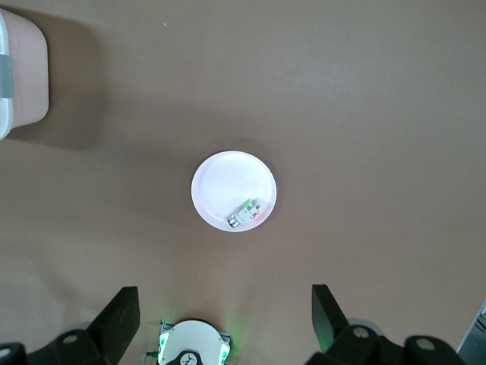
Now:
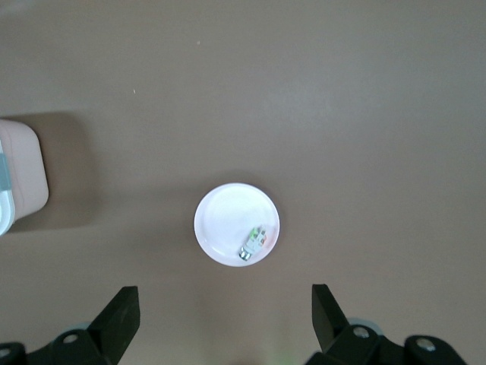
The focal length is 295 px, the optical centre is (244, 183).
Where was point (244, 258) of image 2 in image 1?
[231, 224]
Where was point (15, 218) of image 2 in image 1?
[12, 127]
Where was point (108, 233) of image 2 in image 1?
[103, 165]
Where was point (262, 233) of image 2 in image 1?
[256, 207]
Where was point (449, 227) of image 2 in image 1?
[427, 248]
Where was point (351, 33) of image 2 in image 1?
[410, 31]
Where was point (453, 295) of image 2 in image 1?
[406, 304]
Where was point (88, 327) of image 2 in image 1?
on the gripper
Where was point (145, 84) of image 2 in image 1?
[178, 20]
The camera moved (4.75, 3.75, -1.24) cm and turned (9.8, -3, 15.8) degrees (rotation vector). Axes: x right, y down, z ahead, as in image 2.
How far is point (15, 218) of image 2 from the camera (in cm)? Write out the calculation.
Match in image 1: (12, 127)
Lens distortion: small
Without the rotation = (12, 127) rotated by (-9.8, 3, -15.8) degrees = (36, 239)
Parallax in x = 36 - 15 = 21 px
Pixels from centre = 36 - 244 = -208 px
Depth = (focal length * move right - pixels from centre * move ahead) / parallax = (295 * 4.75 - (-208) * (-1.24)) / 21 = (1401.25 - 257.92) / 21 = 1143.33 / 21 = 54.4 cm
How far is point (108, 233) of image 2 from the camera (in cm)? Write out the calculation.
Match in image 1: (103, 165)
Lens distortion: small
Without the rotation = (103, 165) rotated by (-9.8, 3, -15.8) degrees = (127, 252)
Parallax in x = 127 - 108 = 19 px
Pixels from centre = 127 - 244 = -117 px
Depth = (focal length * move right - pixels from centre * move ahead) / parallax = (295 * 4.75 - (-117) * (-1.24)) / 19 = (1401.25 - 145.08) / 19 = 1256.17 / 19 = 66.1 cm
